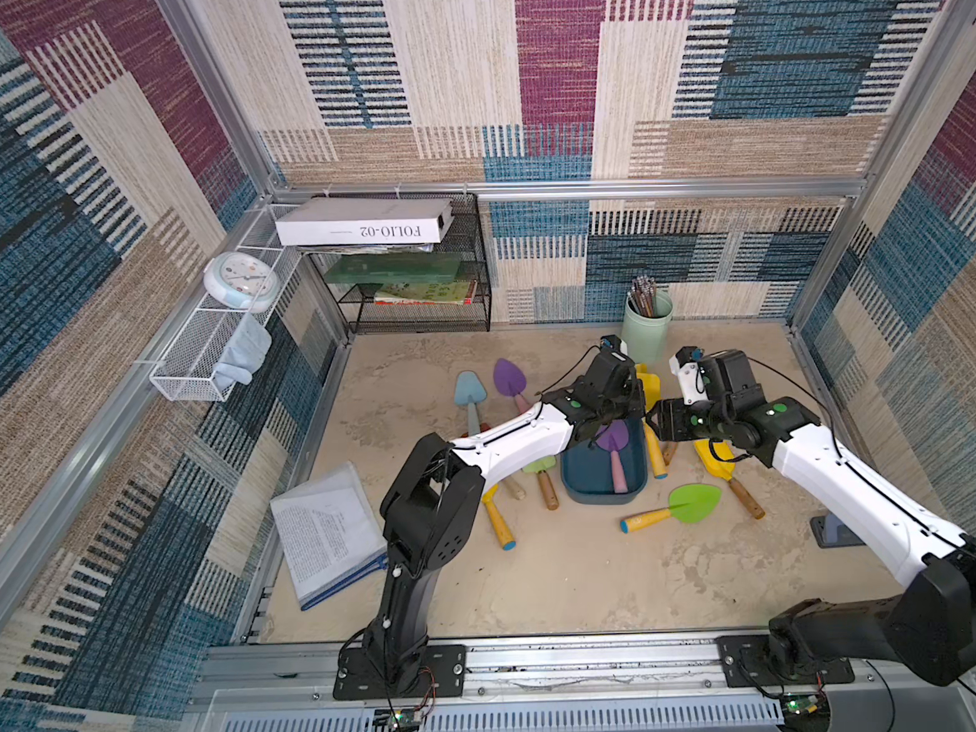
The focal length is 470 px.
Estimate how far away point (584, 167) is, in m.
0.943
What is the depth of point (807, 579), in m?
0.841
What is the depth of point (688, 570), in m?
0.847
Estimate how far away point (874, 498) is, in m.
0.480
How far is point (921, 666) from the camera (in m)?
0.442
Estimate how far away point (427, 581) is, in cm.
58.0
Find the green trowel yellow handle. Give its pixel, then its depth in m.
(692, 503), 0.927 m
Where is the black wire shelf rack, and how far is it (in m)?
(444, 289), 1.033 m
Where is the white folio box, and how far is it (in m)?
(412, 220), 0.799 m
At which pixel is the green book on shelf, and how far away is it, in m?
(349, 269), 1.003 m
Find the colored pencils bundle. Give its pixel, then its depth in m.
(643, 292), 1.052 m
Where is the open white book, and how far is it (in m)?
(344, 546), 0.875 m
